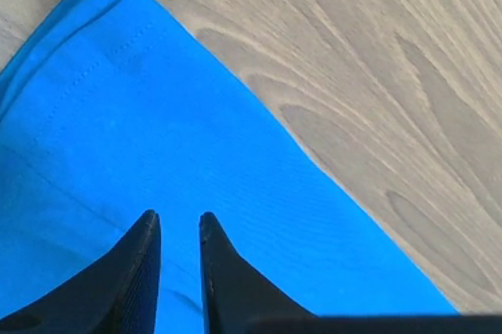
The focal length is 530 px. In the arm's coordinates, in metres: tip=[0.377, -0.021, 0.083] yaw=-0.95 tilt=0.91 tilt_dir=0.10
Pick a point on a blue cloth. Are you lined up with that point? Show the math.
Blue cloth: pixel (110, 121)
Going straight down, the gripper lands at: (93, 190)
Gap right in the picture: about 0.008 m
Gap up in the picture: about 0.026 m
Picture right, in the arm's axes = (cos(yaw), sin(yaw)) = (cos(-0.95), sin(-0.95)) = (0.582, -0.813)
Picture up, in the arm's axes = (-sin(yaw), cos(yaw)) = (0.813, 0.582)
Move = gap right * picture right + gap up * picture up = 0.008 * (0.582, -0.813) + 0.026 * (0.813, 0.582) = (0.026, 0.009) m
Goal = tip + move = (0.377, -0.021) + (0.026, 0.009) = (0.403, -0.012) m
Distance to move = sqrt(0.026^2 + 0.009^2) = 0.028 m
Lined up (within 0.02 m)? 0.028 >= 0.02, so no
